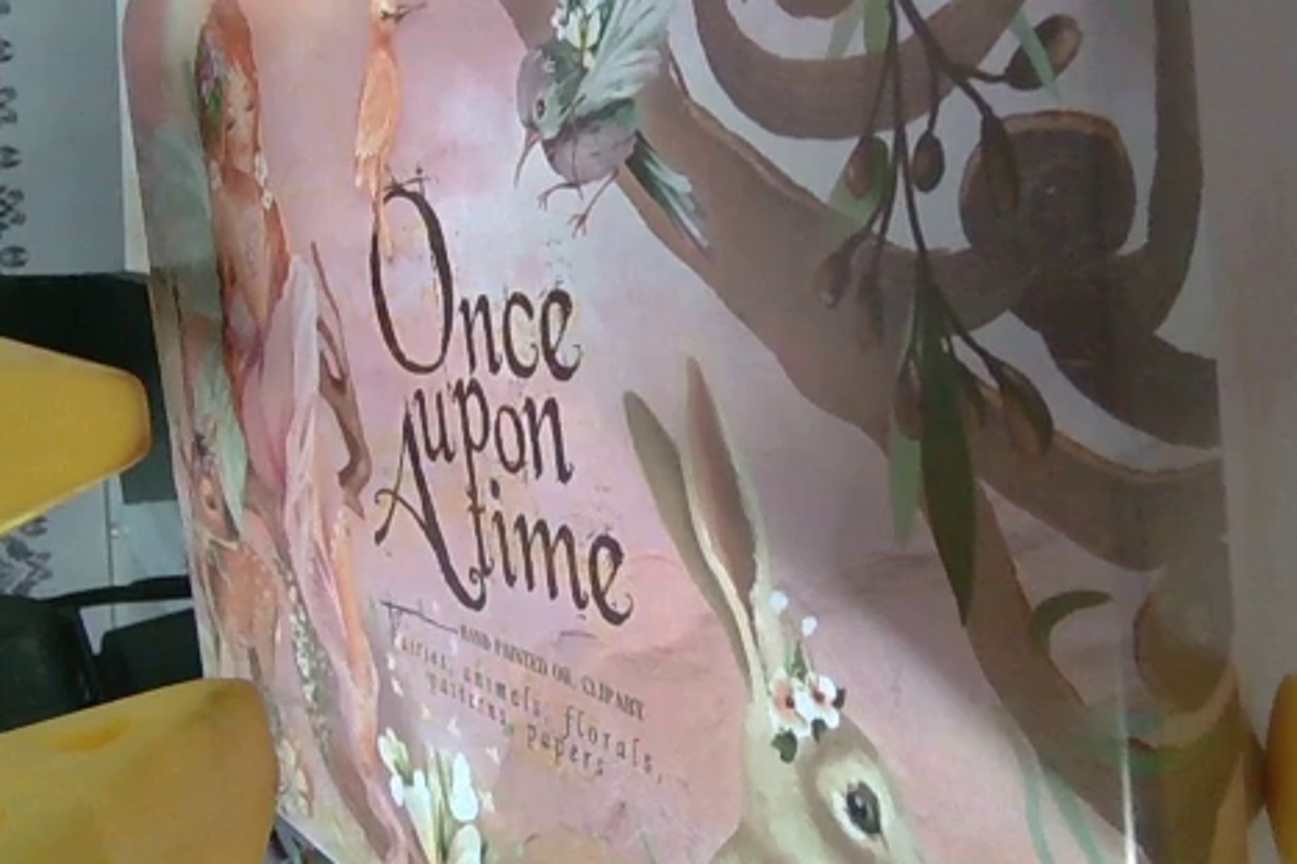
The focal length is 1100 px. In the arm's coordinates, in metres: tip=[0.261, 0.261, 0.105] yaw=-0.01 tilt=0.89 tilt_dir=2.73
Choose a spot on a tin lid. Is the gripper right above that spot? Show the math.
Tin lid: pixel (759, 337)
Going straight down, the gripper lands at: (826, 705)
Gap right in the image: about -0.008 m
Gap up in the image: about 0.033 m
Image right, in the arm's axes = (cos(yaw), sin(yaw)) = (cos(-0.01), sin(-0.01)) = (1.000, -0.010)
Image up, in the arm's axes = (-sin(yaw), cos(yaw)) = (0.010, 1.000)
Move = gap right * image right + gap up * image up = -0.008 * (1.000, -0.010) + 0.033 * (0.010, 1.000) = (-0.008, 0.033) m
Goal = tip + move = (0.261, 0.261) + (-0.008, 0.033) = (0.253, 0.294) m
Length of the move = sqrt((-0.008)^2 + 0.033^2) = 0.034 m
Lined up (within 0.02 m)? 0.034 >= 0.02, so no
